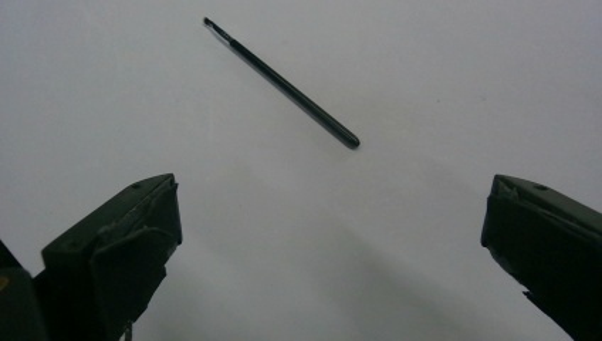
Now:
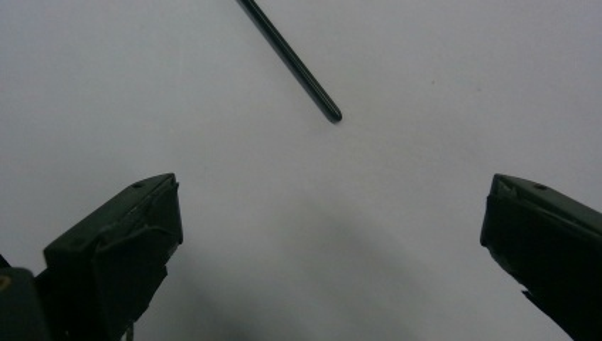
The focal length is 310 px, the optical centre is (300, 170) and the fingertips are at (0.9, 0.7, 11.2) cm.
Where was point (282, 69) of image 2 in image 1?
[299, 113]
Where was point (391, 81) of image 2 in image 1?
[399, 106]
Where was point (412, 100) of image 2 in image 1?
[422, 118]
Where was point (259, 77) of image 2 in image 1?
[279, 123]
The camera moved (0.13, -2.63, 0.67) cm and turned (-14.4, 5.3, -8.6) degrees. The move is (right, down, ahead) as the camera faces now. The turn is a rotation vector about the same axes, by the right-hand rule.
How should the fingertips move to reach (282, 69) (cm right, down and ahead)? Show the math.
Same point in image 1: (299, 113)
Lens distortion: small
With the camera's turn undone = (299, 113) rotated by (14.4, -5.3, 8.6) degrees = (284, 25)
Parallax in y = 25 - 69 = -44 px
Pixels from centre = 25 - 170 = -145 px
Depth = (focal length × move down - pixels from centre × move ahead) / parallax = (310 × (-2.63) - (-145) × 0.67) / (-44) = (-815.3 - (-97.15)) / (-44) = -718.15 / (-44) = 16.3 cm
Right of the camera = (x - centre x) × depth / focal length = (282 - 300) × 16.3 / 310 = -0.9 cm
Down from the camera = (y - centre y) × depth / focal length = (69 - 170) × 16.3 / 310 = -5.3 cm
Offset = (right, down, depth) - fingertips = (-0.9, -5.3, 16.3) - (0.9, 0.7, 11.2) = (-1.8, -6.0, 5.1) cm
Between the fingers? no
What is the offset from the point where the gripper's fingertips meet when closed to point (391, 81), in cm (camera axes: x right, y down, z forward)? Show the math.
Same point in image 1: (399, 106)
Lens distortion: small
With the camera's turn undone = (399, 106) rotated by (14.4, -5.3, 8.6) degrees = (390, 37)
Parallax in y = 37 - 81 = -44 px
Pixels from centre = 37 - 170 = -133 px
Depth = (focal length × move down - pixels from centre × move ahead) / parallax = (310 × (-2.63) - (-133) × 0.67) / (-44) = (-815.3 - (-89.11)) / (-44) = -726.19 / (-44) = 16.5 cm
Right of the camera = (x - centre x) × depth / focal length = (391 - 300) × 16.5 / 310 = 4.8 cm
Down from the camera = (y - centre y) × depth / focal length = (81 - 170) × 16.5 / 310 = -4.7 cm
Offset = (right, down, depth) - fingertips = (4.8, -4.7, 16.5) - (0.9, 0.7, 11.2) = (3.9, -5.4, 5.3) cm
Between the fingers? no
